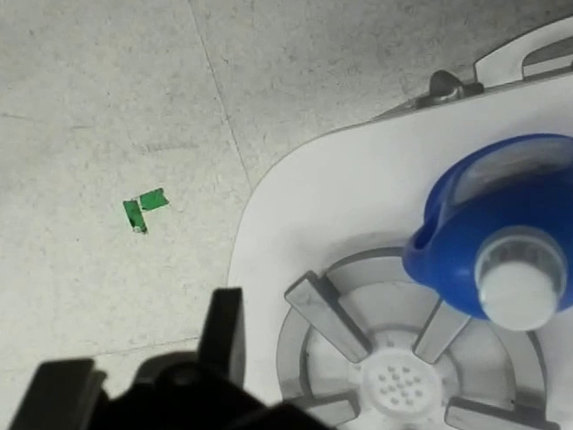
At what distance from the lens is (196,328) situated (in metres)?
0.901

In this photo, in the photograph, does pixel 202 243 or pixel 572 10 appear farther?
pixel 202 243

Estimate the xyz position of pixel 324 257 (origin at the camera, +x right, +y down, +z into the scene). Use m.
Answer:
(0.019, 0.021, 0.314)

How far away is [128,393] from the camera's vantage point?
118 millimetres

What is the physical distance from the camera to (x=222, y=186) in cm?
83.2

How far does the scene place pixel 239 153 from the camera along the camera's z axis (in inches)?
32.03

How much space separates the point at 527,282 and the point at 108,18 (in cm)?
78.7

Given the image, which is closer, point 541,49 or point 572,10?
point 541,49

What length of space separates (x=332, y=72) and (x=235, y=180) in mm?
186

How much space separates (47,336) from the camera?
1007mm

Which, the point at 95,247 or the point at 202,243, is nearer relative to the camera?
the point at 202,243

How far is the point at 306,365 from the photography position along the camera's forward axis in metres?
0.329

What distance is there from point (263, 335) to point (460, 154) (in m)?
0.138

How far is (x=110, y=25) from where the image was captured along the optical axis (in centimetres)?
84.0

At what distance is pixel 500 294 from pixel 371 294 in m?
0.144

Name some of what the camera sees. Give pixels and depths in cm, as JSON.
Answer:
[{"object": "blue bottle", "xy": [534, 207], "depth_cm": 18.5}]

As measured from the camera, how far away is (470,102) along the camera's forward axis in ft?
0.899

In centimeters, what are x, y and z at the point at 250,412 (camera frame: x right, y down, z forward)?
(-0.5, 3.0, 9.7)
